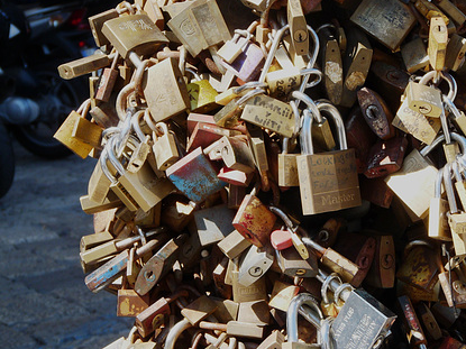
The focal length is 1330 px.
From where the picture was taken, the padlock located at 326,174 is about 1103 millimeters away.
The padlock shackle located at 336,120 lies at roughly 1122 millimeters from the camera.
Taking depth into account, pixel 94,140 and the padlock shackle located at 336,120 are 264 millimeters apart.
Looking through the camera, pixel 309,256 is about 1118 millimeters away.
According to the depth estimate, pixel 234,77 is 1162 millimeters from the camera.
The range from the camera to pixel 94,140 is 1264 millimeters.
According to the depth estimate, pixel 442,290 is 1136 millimeters from the camera.
